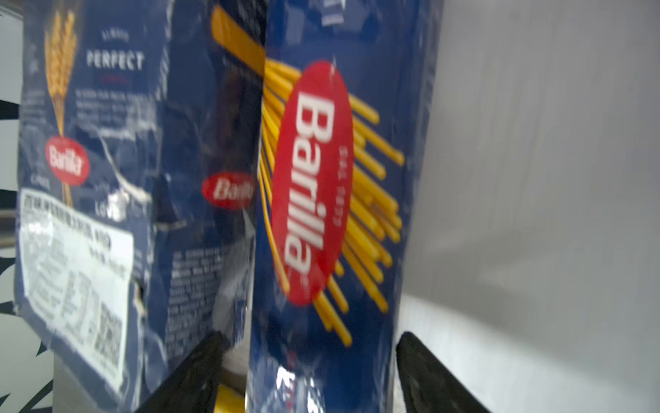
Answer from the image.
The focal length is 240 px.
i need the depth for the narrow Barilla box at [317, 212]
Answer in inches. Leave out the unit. 3.5
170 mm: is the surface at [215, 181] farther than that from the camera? No
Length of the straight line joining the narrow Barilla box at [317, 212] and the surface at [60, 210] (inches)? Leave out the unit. 5.4
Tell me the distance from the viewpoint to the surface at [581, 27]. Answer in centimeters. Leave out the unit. 9.4
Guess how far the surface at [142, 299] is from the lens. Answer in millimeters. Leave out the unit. 89
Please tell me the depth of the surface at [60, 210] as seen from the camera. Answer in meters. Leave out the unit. 0.114
